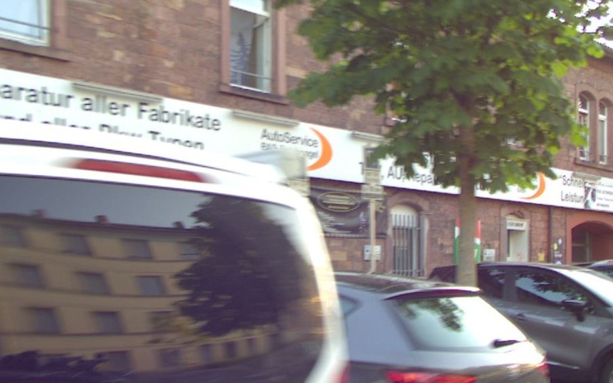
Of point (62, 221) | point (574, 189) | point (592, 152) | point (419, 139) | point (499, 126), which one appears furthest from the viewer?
point (592, 152)

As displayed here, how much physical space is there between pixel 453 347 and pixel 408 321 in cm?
48

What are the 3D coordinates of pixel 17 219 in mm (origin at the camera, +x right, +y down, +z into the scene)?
(-733, 67, 1657)

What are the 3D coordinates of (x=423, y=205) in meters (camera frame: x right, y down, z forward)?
(2.65, 0.34, 15.92)

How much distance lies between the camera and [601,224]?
22.6m

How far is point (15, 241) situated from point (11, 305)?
162mm

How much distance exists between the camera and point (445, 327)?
4595mm

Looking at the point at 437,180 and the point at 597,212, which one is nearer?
the point at 437,180

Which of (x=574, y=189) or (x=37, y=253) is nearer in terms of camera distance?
(x=37, y=253)

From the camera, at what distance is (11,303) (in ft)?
5.02

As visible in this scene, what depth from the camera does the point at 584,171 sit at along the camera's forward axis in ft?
67.2

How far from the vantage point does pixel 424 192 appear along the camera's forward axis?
15.9 metres

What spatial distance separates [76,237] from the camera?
1753 mm

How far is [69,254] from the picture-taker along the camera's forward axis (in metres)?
1.73

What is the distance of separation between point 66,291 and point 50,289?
4 centimetres

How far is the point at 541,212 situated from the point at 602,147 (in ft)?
13.0

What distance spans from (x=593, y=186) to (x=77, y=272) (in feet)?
68.9

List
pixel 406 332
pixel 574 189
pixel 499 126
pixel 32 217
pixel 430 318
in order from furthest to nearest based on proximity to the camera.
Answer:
pixel 574 189 → pixel 499 126 → pixel 430 318 → pixel 406 332 → pixel 32 217

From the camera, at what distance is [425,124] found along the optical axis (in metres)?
6.40

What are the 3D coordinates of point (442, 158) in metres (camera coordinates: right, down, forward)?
(1.39, -0.31, 7.21)

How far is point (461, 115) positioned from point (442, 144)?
3.06 feet

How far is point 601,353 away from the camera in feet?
25.4
